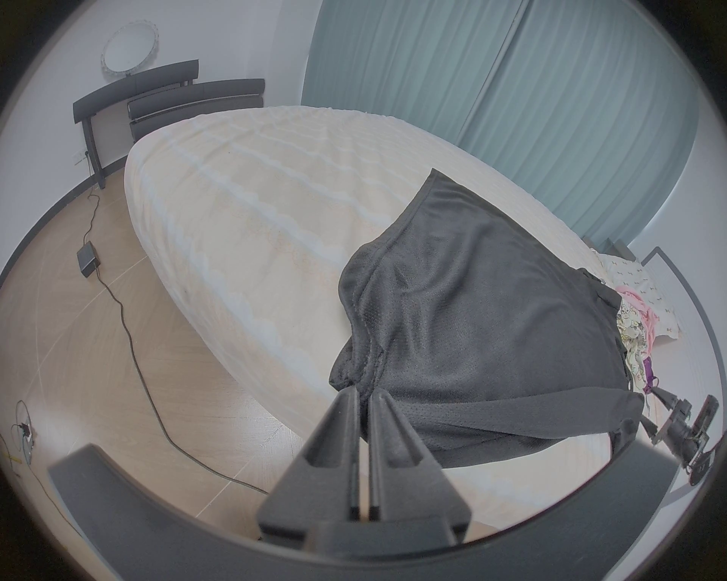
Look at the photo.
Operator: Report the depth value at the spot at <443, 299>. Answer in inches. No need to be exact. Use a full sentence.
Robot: The distance from the camera to the spot at <443, 299> is 6 in.
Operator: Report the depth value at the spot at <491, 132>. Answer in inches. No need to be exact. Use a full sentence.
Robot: The distance from the camera to the spot at <491, 132> is 40 in.
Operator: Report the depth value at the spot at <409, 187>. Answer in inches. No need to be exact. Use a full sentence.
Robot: The distance from the camera to the spot at <409, 187> is 11 in.
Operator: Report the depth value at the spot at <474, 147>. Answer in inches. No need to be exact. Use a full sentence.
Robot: The distance from the camera to the spot at <474, 147> is 45 in.
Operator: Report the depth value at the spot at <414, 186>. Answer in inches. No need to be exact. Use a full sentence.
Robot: The distance from the camera to the spot at <414, 186> is 11 in.
